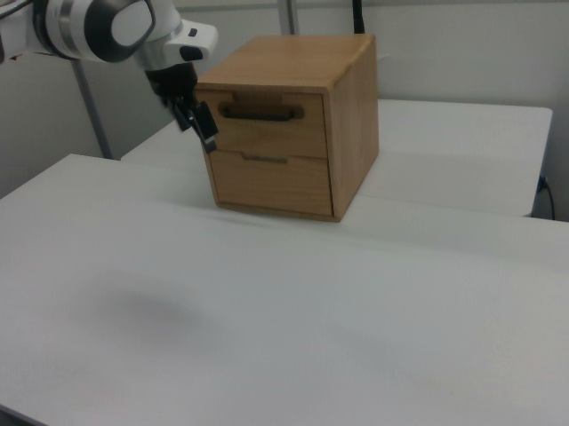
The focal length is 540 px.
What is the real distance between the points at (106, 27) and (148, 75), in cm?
16.5
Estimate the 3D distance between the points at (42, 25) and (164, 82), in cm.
18.6
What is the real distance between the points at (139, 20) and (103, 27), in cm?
5.3
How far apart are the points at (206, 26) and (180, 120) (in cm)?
20.4
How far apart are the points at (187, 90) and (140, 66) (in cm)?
7.8
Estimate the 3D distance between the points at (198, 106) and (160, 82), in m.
0.07
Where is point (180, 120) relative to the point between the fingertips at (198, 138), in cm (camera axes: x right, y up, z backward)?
-3.5, 3.5, -0.9
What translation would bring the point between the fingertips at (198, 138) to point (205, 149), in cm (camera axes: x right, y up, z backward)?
1.9, -2.4, 4.1
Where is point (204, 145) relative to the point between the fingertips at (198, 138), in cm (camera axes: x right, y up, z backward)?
1.8, -1.8, 4.6
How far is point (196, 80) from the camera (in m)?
0.86
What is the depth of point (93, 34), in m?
0.67
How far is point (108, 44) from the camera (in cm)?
68.4
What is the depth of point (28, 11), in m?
0.70
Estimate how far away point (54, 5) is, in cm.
68.7
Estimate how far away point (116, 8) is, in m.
0.67
